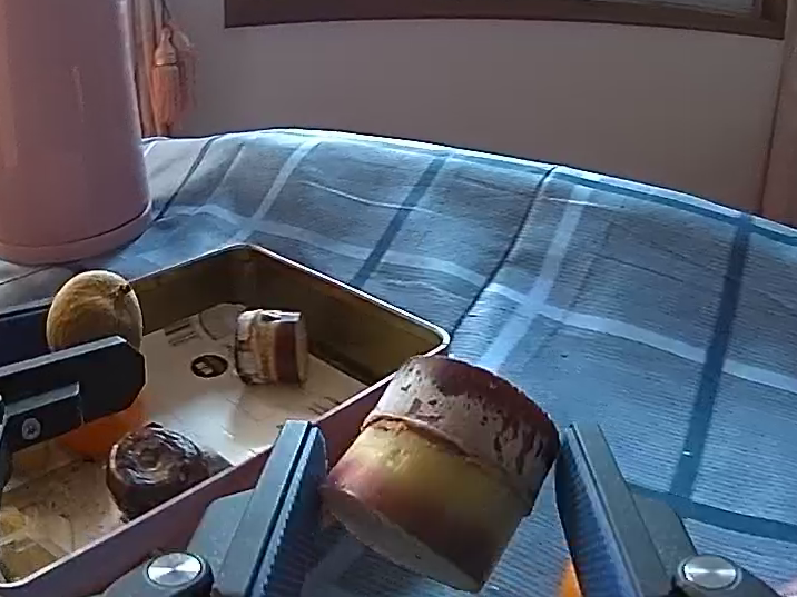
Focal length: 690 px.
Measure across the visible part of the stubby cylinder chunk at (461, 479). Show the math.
Actual size ~ 3.1 cm
Opposite edges: (365, 420), (523, 517)
Size in pixels = sqrt((523 - 365)**2 + (517 - 420)**2) = 185 px
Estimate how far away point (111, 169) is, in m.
0.448
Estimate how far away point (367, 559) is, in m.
0.223
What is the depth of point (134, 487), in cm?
21.6
